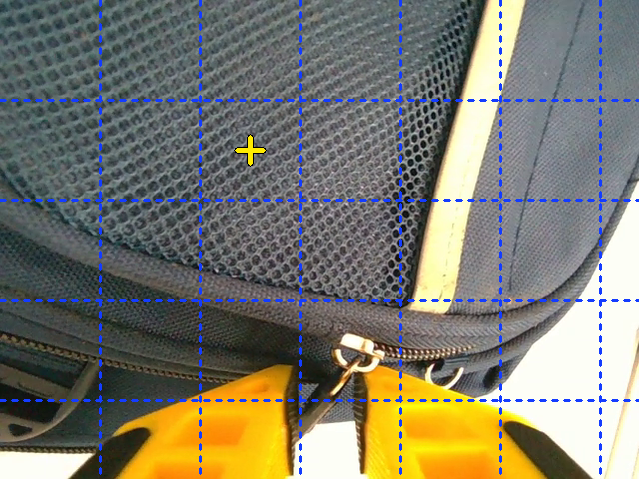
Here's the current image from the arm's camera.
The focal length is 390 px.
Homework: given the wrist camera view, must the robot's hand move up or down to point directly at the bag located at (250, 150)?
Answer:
Head up to aim at the bag located at (250, 150).
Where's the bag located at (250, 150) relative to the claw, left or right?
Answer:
Confirmed: left.
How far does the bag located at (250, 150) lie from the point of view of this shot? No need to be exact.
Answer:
Approximately 73 mm.
